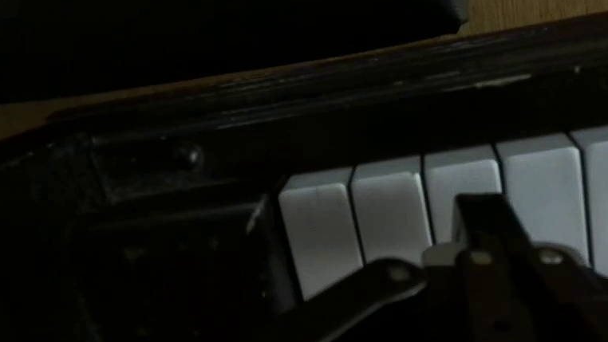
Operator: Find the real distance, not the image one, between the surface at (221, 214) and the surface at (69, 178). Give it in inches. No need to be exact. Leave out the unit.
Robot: 2
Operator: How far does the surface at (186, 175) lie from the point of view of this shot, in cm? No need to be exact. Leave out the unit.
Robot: 21
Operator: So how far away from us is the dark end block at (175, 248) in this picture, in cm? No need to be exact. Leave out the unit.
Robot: 19
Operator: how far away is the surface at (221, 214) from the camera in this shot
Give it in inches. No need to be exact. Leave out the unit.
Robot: 7
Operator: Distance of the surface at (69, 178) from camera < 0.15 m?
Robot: no
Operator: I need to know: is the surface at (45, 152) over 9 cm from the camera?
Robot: yes
